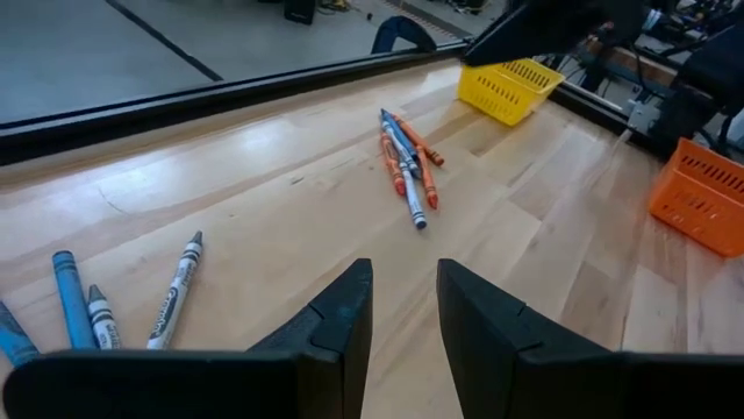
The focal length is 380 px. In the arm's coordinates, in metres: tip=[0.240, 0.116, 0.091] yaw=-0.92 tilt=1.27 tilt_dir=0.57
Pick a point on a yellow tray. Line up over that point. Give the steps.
Yellow tray: at (509, 86)
Where the gripper would land: below the picture
Gap right in the picture ≈ 0.173 m
Gap up in the picture ≈ 0.395 m
Picture right, in the arm's axes = (cos(yaw), sin(yaw)) = (cos(-0.92), sin(-0.92)) = (0.606, -0.796)
Picture up, in the arm's axes = (-sin(yaw), cos(yaw)) = (0.796, 0.606)
Move = gap right * picture right + gap up * picture up = 0.173 * (0.606, -0.796) + 0.395 * (0.796, 0.606) = (0.419, 0.102) m
Goal = tip + move = (0.240, 0.116) + (0.419, 0.102) = (0.659, 0.218) m
Distance to move = sqrt(0.419^2 + 0.102^2) = 0.431 m
Lined up already (within 0.02 m)? 0.431 >= 0.02, so no
